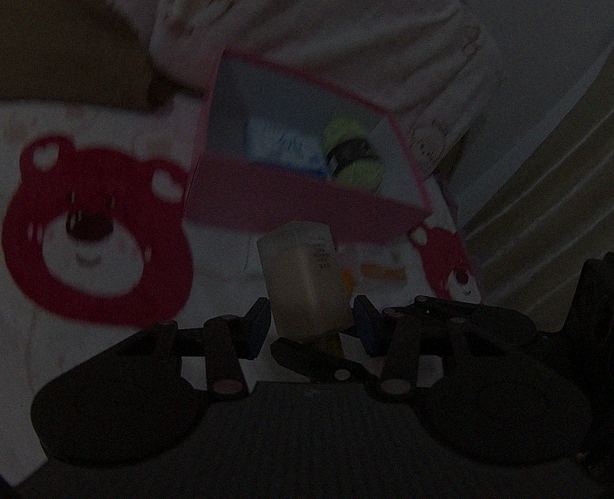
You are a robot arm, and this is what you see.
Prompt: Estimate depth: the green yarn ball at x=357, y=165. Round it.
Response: 15 in.

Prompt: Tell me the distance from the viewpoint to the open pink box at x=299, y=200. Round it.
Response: 11 in.

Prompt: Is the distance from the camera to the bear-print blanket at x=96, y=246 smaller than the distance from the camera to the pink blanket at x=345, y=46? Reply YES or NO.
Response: YES.

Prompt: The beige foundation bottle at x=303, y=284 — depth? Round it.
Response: 6 in.

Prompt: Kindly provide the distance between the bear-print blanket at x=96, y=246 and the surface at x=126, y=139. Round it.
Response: 6 in.

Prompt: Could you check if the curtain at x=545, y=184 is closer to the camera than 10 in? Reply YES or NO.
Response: NO.

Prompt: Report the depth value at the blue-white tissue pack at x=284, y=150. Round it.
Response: 15 in.

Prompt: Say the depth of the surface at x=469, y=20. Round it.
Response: 14 in.

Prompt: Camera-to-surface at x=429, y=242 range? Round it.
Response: 19 in.

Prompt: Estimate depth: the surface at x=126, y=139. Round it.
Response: 11 in.

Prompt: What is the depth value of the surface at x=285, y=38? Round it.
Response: 13 in.

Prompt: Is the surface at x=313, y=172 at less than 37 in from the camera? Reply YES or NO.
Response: YES.

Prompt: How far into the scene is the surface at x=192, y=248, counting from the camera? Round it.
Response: 11 in.

